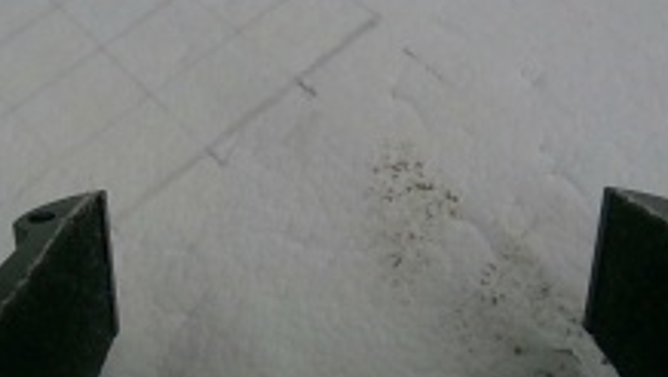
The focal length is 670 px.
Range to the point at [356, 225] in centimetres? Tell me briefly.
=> Maybe 12.1 cm.
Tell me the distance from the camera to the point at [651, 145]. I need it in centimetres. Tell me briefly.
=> Around 12.6 cm.
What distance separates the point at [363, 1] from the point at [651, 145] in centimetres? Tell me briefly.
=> About 6.5 cm apart.
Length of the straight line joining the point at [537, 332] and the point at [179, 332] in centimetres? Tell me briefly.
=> About 5.9 cm.
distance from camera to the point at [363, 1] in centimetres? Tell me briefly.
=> Roughly 14.9 cm.
